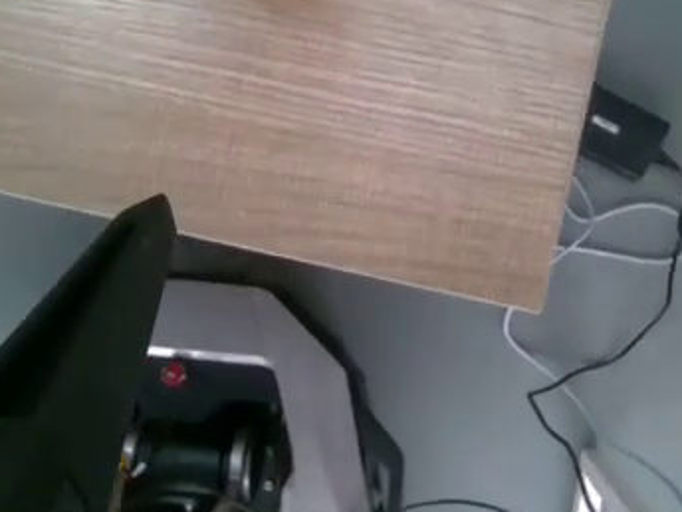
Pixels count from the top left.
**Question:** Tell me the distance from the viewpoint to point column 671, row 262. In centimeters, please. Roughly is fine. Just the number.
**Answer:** 96

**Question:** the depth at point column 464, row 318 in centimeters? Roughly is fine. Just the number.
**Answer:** 100

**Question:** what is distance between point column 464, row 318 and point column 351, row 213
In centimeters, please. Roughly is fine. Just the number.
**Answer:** 74

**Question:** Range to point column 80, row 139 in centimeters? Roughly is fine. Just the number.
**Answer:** 31

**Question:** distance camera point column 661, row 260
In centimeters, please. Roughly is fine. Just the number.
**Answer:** 96

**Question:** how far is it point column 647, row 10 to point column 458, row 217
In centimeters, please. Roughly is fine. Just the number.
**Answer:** 88

